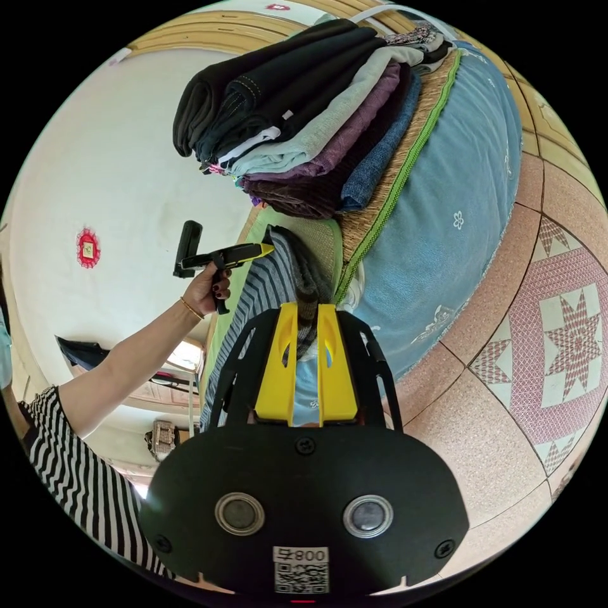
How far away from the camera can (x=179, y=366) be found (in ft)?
4.355

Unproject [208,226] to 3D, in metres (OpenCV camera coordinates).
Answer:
(-0.622, -0.531, 0.974)

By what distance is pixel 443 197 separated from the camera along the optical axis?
164 mm

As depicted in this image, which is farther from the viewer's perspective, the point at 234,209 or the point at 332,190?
the point at 234,209

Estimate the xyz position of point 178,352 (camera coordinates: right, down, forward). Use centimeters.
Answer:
(-106.5, 36.1, 125.2)

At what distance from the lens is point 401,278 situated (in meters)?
0.212

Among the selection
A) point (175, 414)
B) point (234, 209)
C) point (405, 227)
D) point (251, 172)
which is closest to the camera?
point (405, 227)

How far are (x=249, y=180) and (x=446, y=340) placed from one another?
0.844 m

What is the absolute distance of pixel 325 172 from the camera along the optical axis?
174mm

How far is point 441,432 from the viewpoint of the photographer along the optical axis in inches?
17.99

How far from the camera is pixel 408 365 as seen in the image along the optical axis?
37.1 cm

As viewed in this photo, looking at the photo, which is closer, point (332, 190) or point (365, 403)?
point (365, 403)

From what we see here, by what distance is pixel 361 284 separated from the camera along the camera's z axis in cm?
21.8

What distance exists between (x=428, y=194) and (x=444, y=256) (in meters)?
0.090

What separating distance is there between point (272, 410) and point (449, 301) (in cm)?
35.0

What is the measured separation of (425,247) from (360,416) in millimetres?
227

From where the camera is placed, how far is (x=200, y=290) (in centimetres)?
29.4

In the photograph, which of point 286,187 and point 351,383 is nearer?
point 351,383

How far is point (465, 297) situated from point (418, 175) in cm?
27.7

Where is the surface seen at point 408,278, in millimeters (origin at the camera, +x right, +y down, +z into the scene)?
(137, -41, 212)

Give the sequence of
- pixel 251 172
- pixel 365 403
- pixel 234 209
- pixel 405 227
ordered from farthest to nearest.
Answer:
pixel 234 209
pixel 251 172
pixel 405 227
pixel 365 403

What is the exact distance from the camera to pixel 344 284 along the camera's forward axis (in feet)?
0.732

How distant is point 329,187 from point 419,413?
79.6cm
